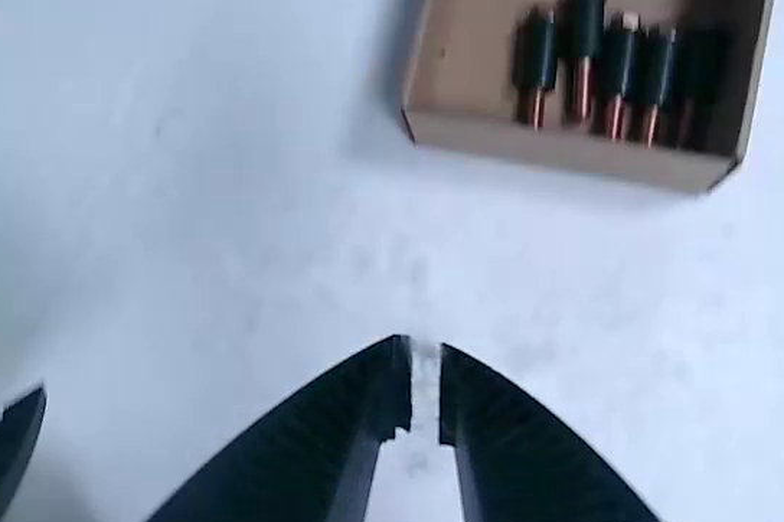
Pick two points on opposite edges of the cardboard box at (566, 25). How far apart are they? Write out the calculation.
Physical size: about 15.2 cm
Opposite edges: (426, 1), (761, 60)
Size in the image = sqrt((761 - 426)^2 + (60 - 1)^2) = 340 px
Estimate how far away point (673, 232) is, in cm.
31.8
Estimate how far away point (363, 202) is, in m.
0.34
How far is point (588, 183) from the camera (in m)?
0.33
